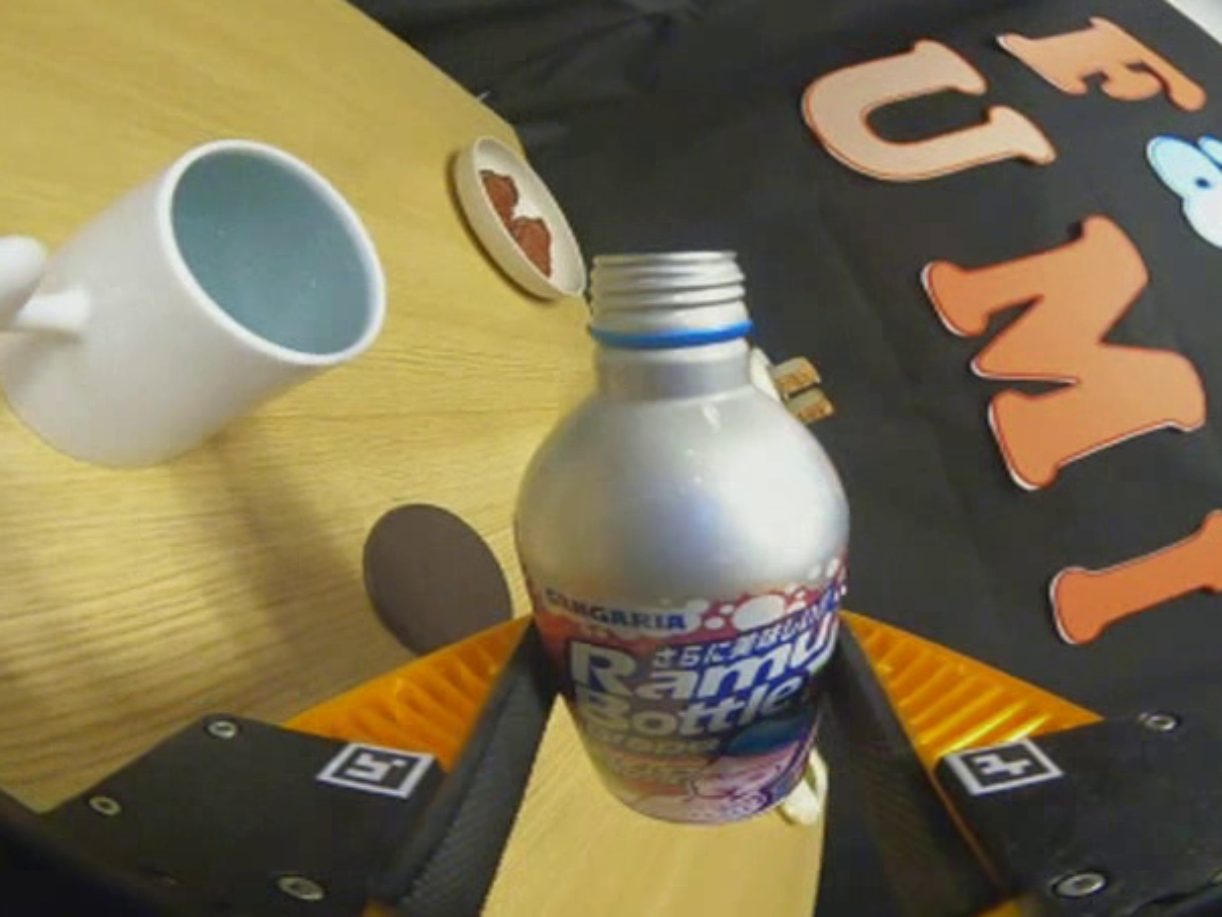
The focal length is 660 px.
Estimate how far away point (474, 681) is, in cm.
11.2
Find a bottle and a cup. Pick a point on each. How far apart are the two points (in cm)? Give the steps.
Bottle: pixel (678, 523), depth ≈ 10.2 cm
Cup: pixel (175, 310), depth ≈ 10.1 cm
Offset across the image ≈ 10.7 cm
Depth offset = 10.2 - 10.1 = 0.1 cm
Total distance = sqrt(offset across the image^2 + depth offset^2) = sqrt(10.7^2 + 0.1^2) = 10.7 cm
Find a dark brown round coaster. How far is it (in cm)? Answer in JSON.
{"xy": [435, 577], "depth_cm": 28.5}
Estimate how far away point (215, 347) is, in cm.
10.8
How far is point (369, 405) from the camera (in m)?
0.293
